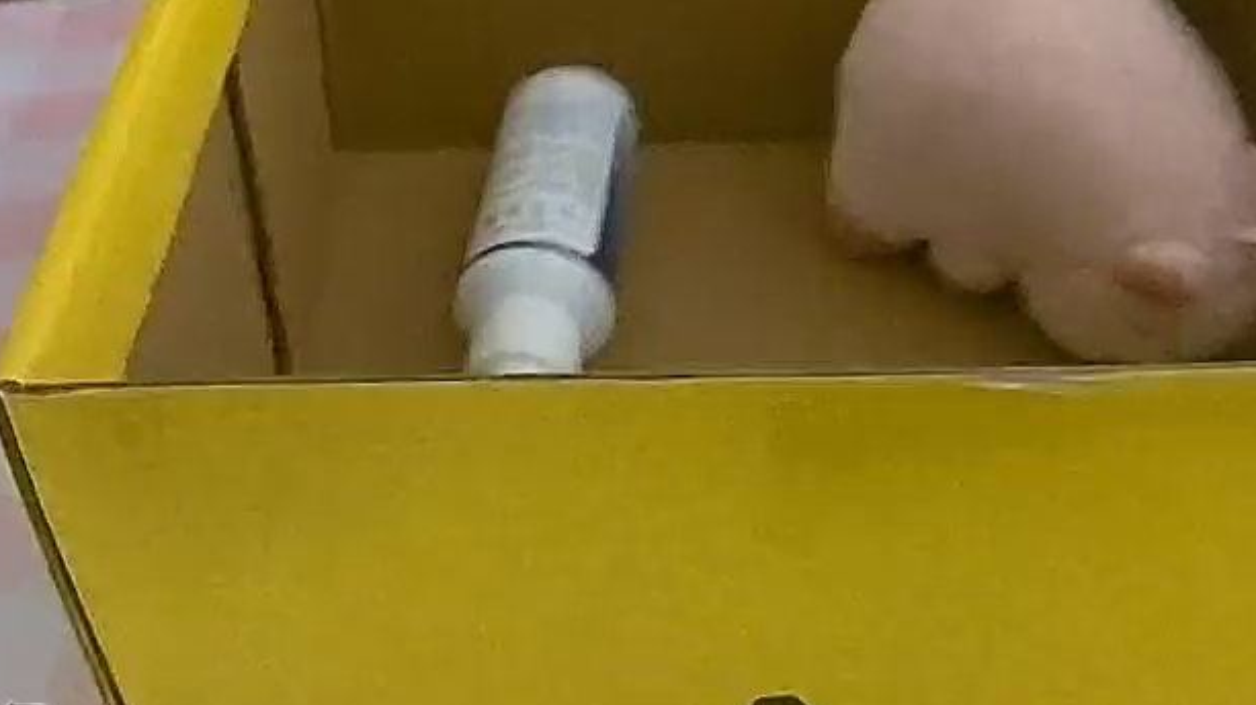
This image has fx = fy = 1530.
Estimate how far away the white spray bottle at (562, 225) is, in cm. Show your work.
Physical size ≈ 3.0 cm
Edges: (475, 215), (617, 232)
Size in the image = √((617 - 475)² + (232 - 215)²) = 143 px
Distance = focal length · physical size / size in the image = 1530 · 3.0 / 143 = 32.1 cm
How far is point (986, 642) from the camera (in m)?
0.185
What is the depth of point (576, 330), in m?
0.303
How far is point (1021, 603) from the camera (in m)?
0.179
